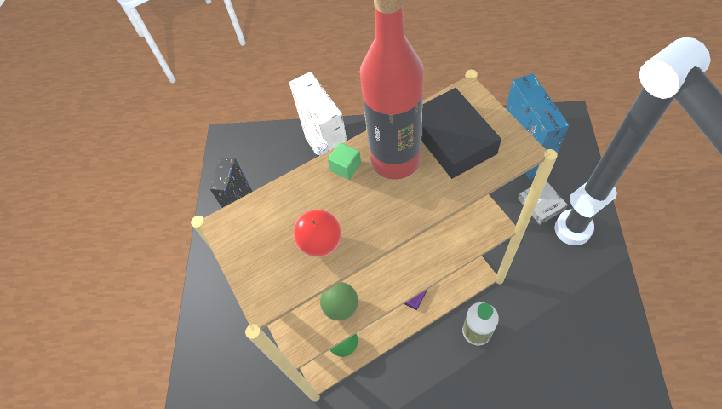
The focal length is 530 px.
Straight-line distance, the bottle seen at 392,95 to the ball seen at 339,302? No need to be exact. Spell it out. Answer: Forty centimetres
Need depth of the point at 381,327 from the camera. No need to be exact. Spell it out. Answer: One hundred eighteen centimetres
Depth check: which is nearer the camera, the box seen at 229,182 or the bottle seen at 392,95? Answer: The bottle
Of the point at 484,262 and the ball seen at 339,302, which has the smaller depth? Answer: The ball seen at 339,302
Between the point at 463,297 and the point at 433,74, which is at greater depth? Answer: The point at 433,74
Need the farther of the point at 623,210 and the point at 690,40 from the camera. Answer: The point at 623,210
